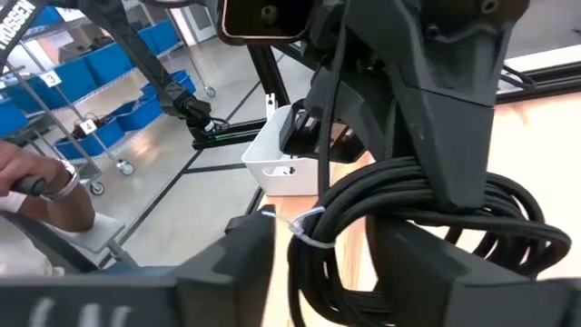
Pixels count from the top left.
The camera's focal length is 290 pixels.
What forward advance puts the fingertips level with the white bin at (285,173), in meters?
0.338
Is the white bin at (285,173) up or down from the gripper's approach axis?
down
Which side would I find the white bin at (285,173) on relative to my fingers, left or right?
left
